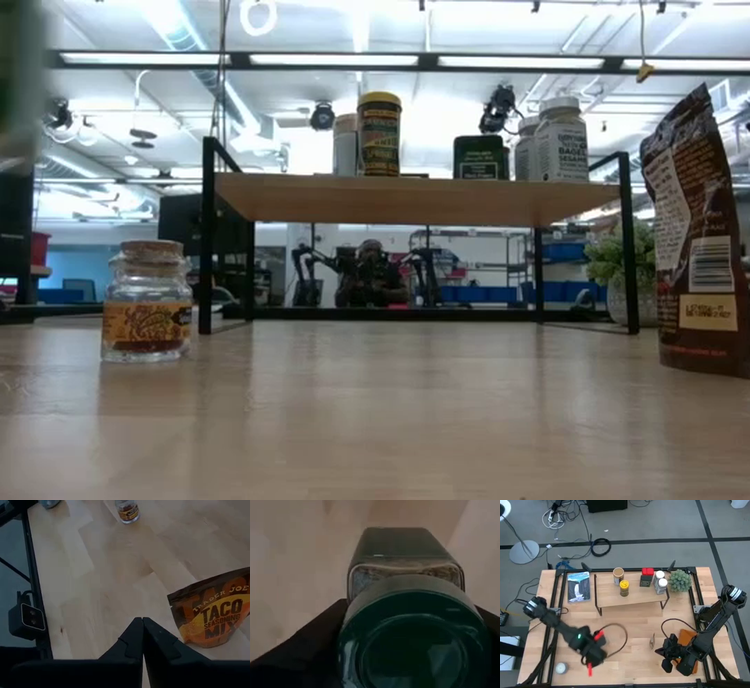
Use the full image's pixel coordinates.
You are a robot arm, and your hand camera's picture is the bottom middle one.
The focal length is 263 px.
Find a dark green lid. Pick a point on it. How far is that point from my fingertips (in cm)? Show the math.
Where the fingertips would meet: at (406, 612), depth ≈ 11.0 cm
Dark green lid: at (406, 593), depth ≈ 7.2 cm
Ahead = object depth - fingertip depth = 7.2 - 11.0 = -3.8 cm
Right of the fingertips ≈ -0.3 cm
Down from the fingertips ≈ -1.2 cm
Distance = √(ahead² + right² + down²) = √((-3.8)² + (-0.3)² + (-1.2)²) = 4.0 cm
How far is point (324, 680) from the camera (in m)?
0.07
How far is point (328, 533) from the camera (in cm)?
26.0
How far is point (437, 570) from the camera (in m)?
0.10
